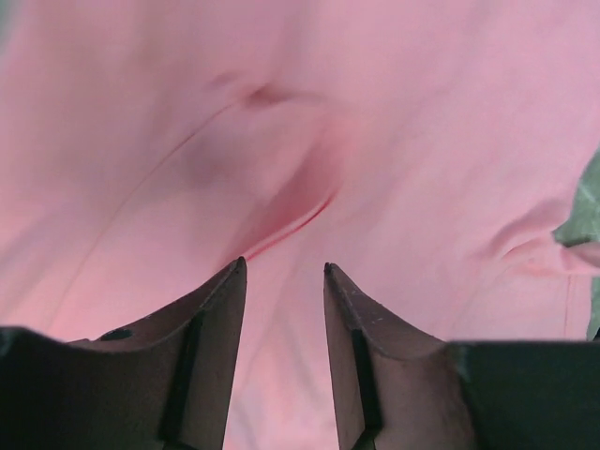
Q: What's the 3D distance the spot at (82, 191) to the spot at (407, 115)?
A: 175 millimeters
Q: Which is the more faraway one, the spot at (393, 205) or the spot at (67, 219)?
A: the spot at (393, 205)
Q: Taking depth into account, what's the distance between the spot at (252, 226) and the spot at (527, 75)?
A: 190 millimeters
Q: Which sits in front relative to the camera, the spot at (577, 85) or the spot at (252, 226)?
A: the spot at (252, 226)
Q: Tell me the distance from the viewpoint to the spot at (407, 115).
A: 209 millimeters
